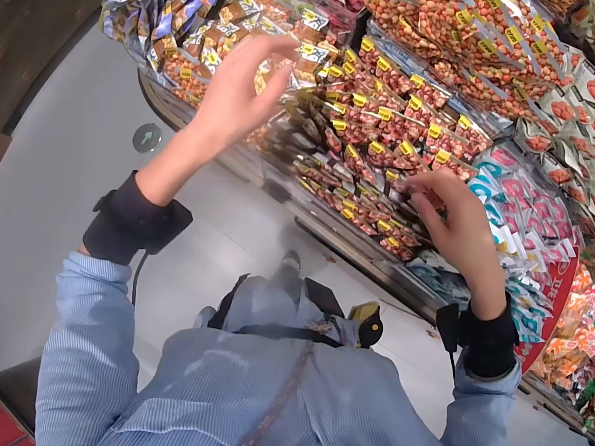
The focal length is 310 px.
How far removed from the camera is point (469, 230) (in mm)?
252

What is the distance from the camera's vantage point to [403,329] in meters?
1.304

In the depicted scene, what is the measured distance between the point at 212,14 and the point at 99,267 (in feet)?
1.697

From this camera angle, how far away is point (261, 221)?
4.641 ft

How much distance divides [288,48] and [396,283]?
558 mm

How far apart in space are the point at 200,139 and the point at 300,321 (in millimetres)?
315

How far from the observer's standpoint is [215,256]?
156.5 cm

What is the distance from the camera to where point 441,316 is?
0.335 m

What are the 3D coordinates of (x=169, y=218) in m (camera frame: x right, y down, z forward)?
(-0.145, -0.004, 0.324)

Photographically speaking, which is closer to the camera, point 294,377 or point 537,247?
point 294,377

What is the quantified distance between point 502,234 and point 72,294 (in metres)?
0.578

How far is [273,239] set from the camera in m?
1.413

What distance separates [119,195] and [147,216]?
38 millimetres

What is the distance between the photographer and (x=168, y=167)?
0.864 ft

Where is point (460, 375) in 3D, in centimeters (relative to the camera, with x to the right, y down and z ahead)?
(21.4, 20.1, 32.0)

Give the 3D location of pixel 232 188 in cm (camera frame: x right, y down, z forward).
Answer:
(-30.7, -16.3, 141.8)

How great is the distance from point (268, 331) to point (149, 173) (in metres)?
0.279

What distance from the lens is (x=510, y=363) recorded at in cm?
27.4

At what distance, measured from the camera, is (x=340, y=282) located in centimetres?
132.3
